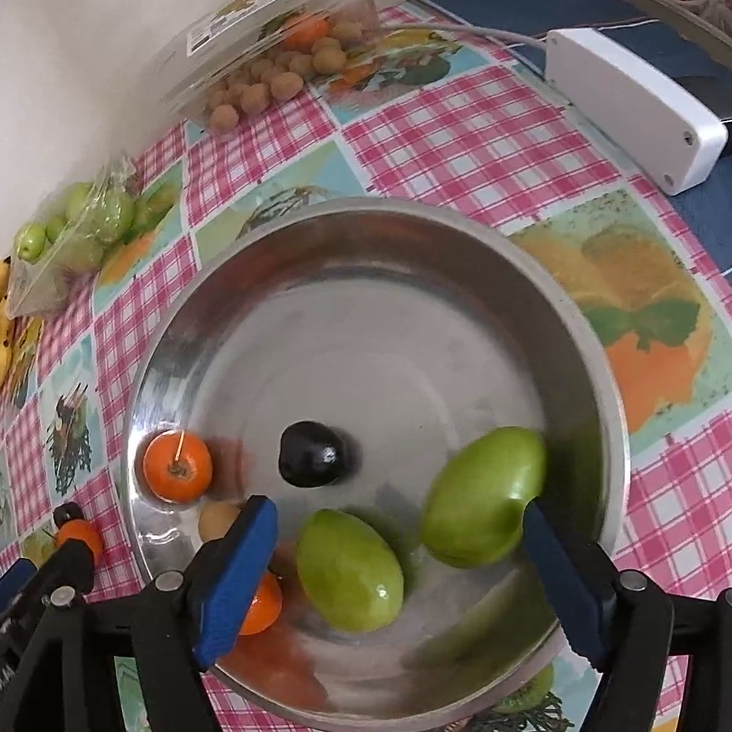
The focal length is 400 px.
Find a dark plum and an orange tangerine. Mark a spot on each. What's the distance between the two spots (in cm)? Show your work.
Dark plum: at (312, 453), depth ≈ 15.8 cm
Orange tangerine: at (178, 465), depth ≈ 16.9 cm
Gap across the image ≈ 7.2 cm
Depth gap = 16.9 − 15.8 = 1.1 cm
Distance = √(gap across the image² + depth gap²) = √(7.2² + 1.1²) = 7.3 cm
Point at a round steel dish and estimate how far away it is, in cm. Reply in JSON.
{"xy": [608, 367], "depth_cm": 12.1}
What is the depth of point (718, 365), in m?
0.135
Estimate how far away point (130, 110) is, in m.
0.253
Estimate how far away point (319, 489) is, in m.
0.178
